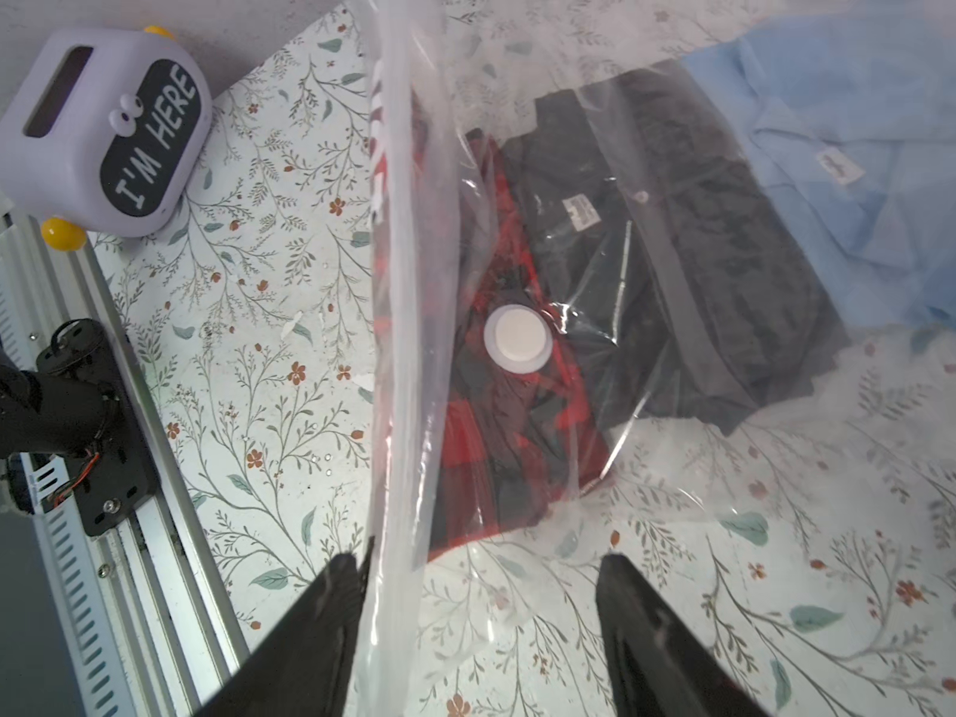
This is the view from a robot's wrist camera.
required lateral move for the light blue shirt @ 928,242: right
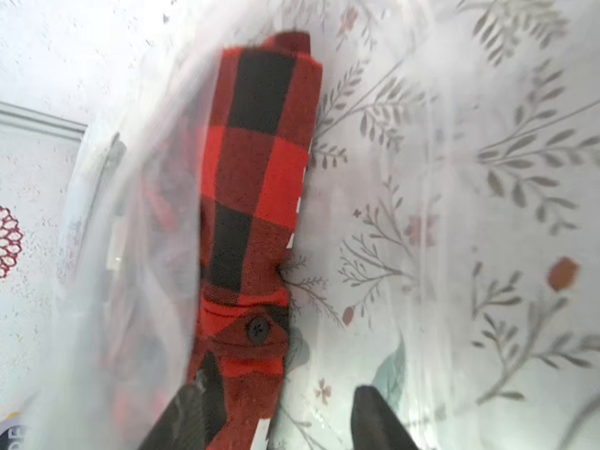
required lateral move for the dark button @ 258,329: left
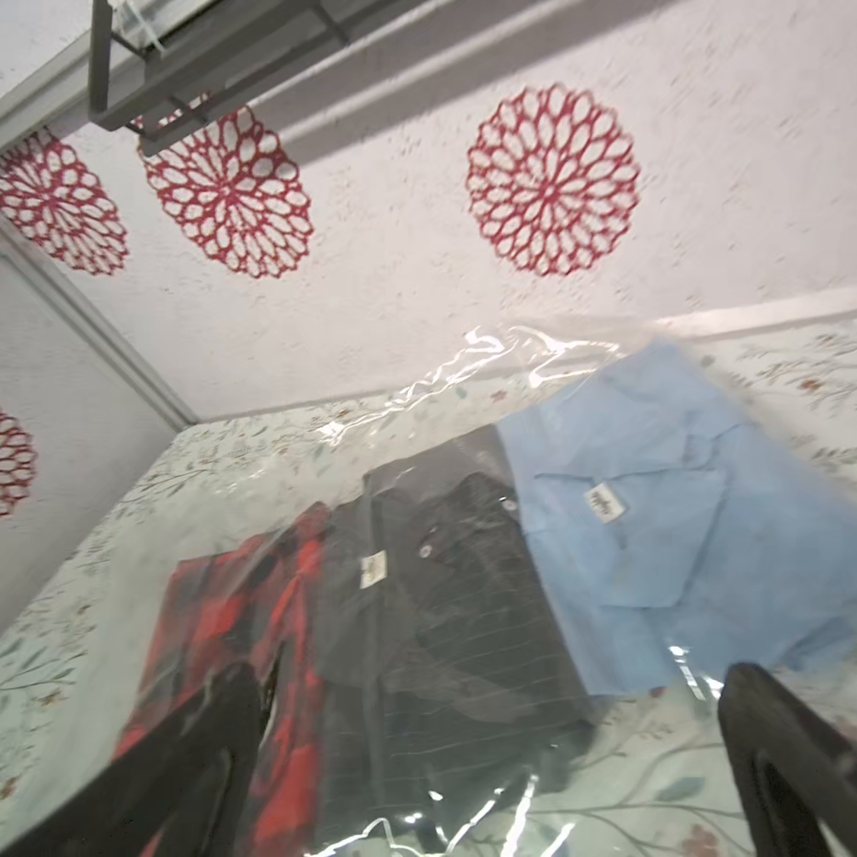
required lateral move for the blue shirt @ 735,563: right
